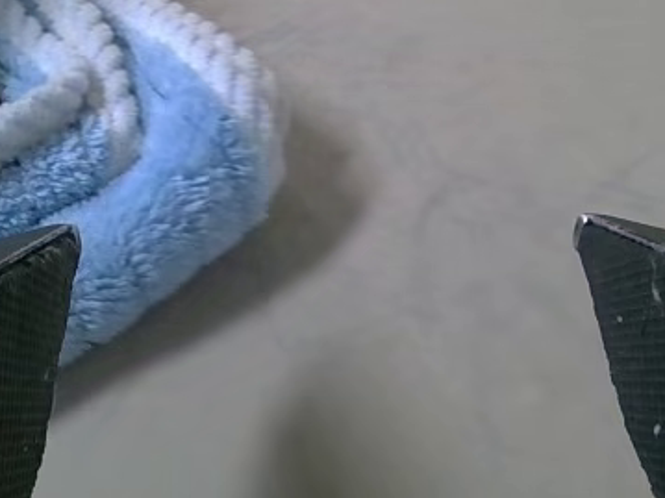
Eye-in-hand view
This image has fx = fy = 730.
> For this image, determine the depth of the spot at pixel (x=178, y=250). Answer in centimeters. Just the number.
11.2
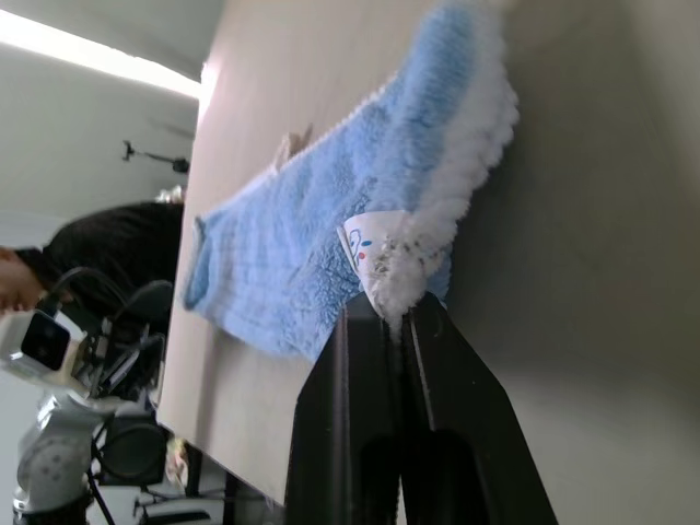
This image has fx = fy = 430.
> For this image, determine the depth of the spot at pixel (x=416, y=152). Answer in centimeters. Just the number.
10.3
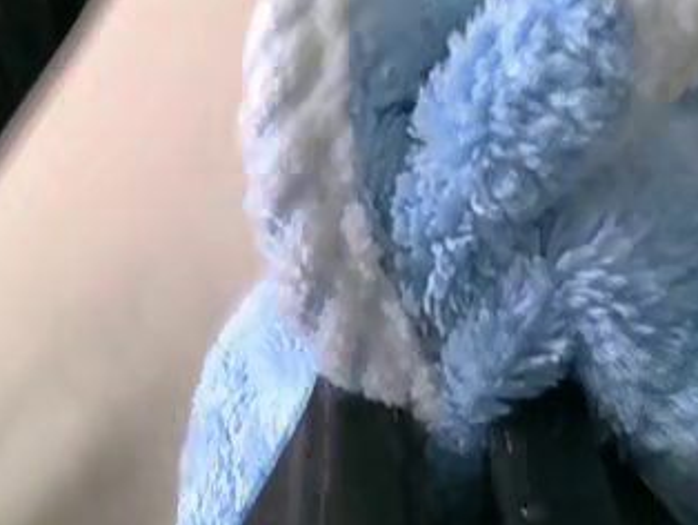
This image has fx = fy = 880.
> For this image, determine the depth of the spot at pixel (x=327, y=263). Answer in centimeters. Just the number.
6.8
